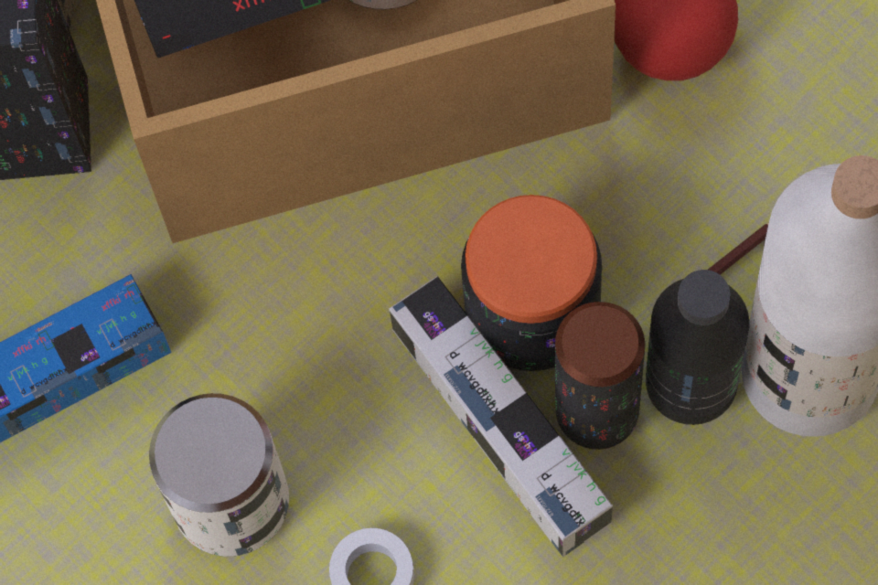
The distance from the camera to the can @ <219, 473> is 1.6 meters.
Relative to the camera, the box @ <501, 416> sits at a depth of 1.7 meters.
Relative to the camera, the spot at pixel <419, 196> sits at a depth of 1.8 meters.
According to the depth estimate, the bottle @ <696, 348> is 1.6 meters from the camera.
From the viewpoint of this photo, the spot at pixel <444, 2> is 1.8 meters away.
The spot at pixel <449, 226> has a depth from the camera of 1.7 meters.
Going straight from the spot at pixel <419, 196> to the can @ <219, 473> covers 0.3 meters.
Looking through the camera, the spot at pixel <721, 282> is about 1.6 meters away.
